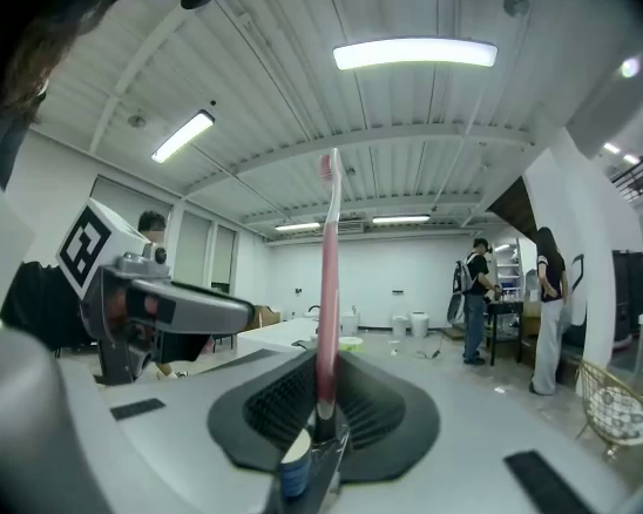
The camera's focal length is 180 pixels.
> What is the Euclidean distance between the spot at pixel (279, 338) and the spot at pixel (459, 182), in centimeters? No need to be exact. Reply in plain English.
A string stretched from the spot at pixel (279, 338) to the spot at pixel (459, 182) would measure 367 cm.
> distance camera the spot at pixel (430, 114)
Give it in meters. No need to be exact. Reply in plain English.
The distance from the camera to the spot at pixel (430, 114) is 1.45 m.
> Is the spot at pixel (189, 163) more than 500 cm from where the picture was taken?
Nope.
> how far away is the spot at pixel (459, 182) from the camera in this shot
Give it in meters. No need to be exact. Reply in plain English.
The camera is separated from the spot at pixel (459, 182) by 2.50 m.
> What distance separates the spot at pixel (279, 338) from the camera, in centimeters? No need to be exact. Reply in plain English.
The camera sees the spot at pixel (279, 338) at a depth of 169 cm.
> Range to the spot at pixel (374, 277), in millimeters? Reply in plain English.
From where the picture was taken, the spot at pixel (374, 277) is about 4475 mm away.
